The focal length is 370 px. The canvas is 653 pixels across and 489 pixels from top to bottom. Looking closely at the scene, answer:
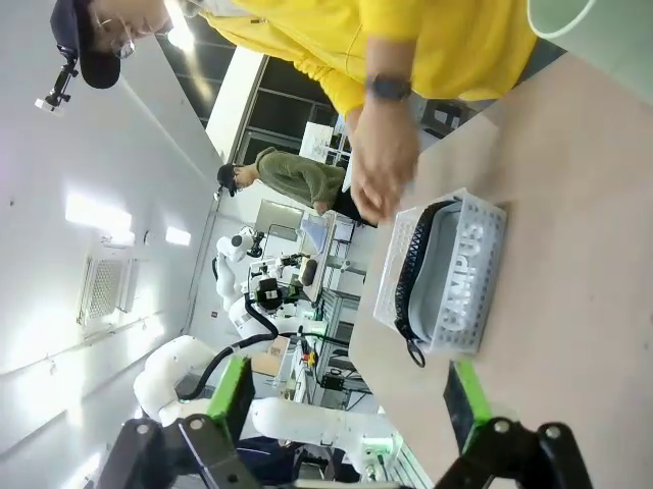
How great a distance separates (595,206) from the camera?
28.8 cm

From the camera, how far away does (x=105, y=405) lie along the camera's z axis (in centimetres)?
287.3

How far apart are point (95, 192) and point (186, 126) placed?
1833mm

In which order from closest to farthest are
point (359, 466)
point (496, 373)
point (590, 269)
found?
1. point (590, 269)
2. point (496, 373)
3. point (359, 466)

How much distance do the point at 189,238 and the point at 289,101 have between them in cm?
284.3

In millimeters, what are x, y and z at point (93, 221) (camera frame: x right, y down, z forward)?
(-1754, -236, 2372)

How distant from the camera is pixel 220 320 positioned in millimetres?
5660

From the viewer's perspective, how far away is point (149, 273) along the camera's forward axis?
368.2 centimetres

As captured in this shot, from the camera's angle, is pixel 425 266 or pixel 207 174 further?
pixel 207 174

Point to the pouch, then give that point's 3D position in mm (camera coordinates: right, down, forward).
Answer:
(464,269), at (172, 21, 440)

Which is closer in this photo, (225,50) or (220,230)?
(225,50)

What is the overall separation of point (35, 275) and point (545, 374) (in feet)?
8.189

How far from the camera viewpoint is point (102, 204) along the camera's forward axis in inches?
97.47

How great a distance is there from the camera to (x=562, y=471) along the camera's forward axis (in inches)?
2.67

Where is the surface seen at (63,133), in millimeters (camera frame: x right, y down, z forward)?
(-1644, -744, 1798)

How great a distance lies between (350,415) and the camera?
945mm

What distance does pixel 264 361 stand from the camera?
3.105 meters

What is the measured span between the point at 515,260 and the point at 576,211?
0.113 metres

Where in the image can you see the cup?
(571, 20)
